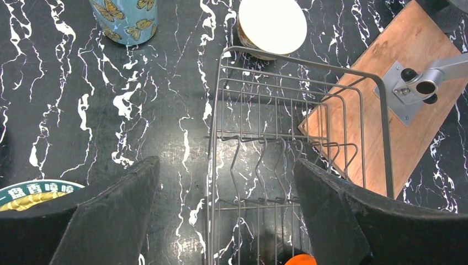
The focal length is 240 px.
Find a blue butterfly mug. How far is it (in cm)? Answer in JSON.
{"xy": [126, 16], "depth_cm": 29.6}
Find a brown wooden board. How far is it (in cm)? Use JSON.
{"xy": [411, 42], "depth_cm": 51.0}
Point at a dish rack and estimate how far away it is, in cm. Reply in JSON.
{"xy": [265, 100], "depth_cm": 41.1}
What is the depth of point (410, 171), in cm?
44.6
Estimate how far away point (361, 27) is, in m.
0.500
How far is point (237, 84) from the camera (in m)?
0.403
